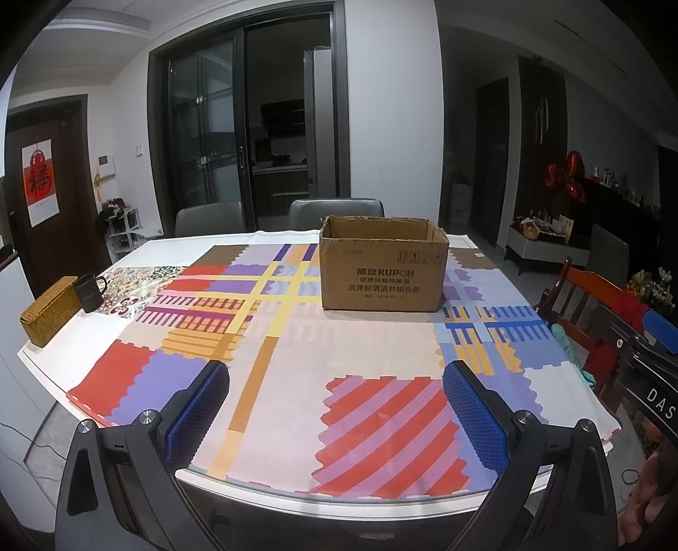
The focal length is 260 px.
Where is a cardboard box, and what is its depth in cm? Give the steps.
Location: (382, 265)
Endpoints: (319, 262), (445, 266)
Size in the image = √((445 − 319)² + (266 − 262)²) = 126 px
Real size ≈ 22.7 cm
Distance from the camera = focal length × real size ÷ size in the image = 260 × 22.7 ÷ 126 = 46.8 cm
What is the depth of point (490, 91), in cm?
214.2
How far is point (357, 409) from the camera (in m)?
0.321
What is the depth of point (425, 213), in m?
1.599
